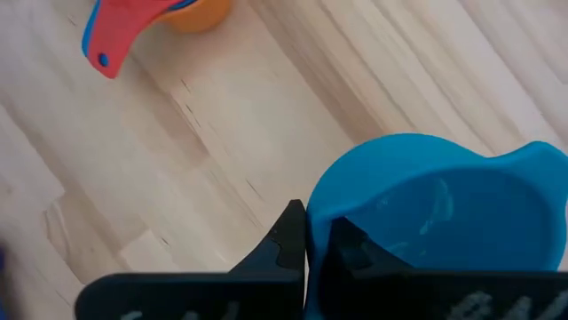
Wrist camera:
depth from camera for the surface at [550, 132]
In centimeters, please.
~24.7 cm
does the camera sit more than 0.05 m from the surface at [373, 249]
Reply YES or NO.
YES
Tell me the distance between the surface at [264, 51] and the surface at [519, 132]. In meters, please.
~0.237 m
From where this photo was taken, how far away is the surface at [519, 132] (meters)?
~0.249 m
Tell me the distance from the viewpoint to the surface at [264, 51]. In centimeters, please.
~26.3 cm
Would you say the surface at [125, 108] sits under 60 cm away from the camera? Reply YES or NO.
YES
